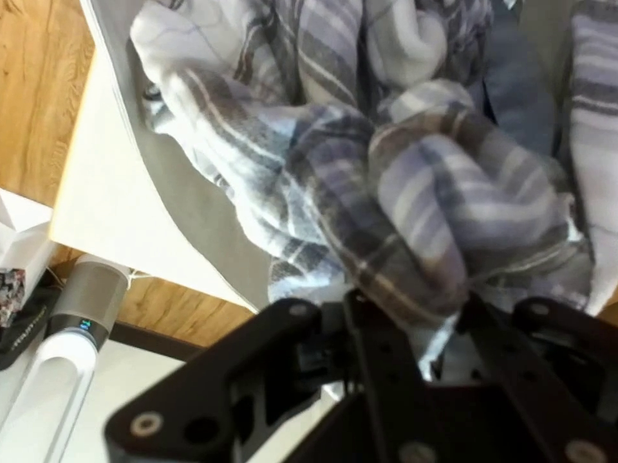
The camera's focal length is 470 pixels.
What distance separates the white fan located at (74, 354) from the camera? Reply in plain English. In camera coordinates, the white fan located at (74, 354) has a depth of 151.9 cm.
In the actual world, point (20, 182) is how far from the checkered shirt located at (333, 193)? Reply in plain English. The real-world distance between point (20, 182) and the checkered shirt located at (333, 193) is approximately 166.4 cm.
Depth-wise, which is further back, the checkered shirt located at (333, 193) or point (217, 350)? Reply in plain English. Comparing the checkered shirt located at (333, 193) with point (217, 350), the object at greater depth is the checkered shirt located at (333, 193).
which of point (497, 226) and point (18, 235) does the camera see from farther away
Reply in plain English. Of point (497, 226) and point (18, 235), the camera is farther from point (18, 235).
